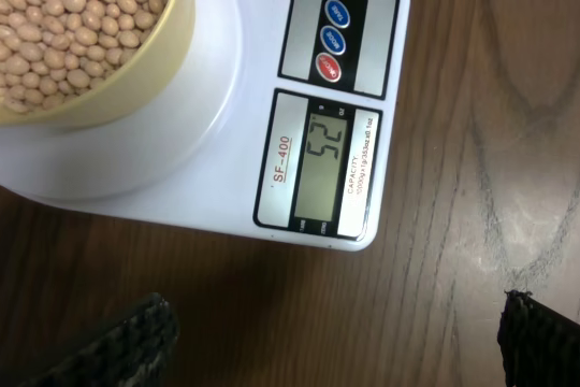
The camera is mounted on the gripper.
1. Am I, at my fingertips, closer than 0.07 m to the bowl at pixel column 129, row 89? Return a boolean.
False
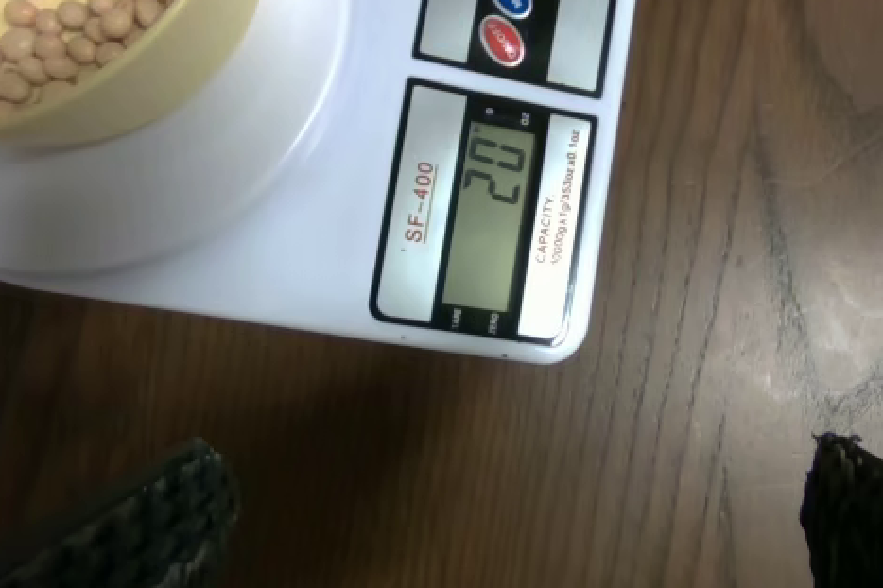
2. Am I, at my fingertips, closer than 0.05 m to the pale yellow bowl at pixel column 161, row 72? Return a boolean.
False
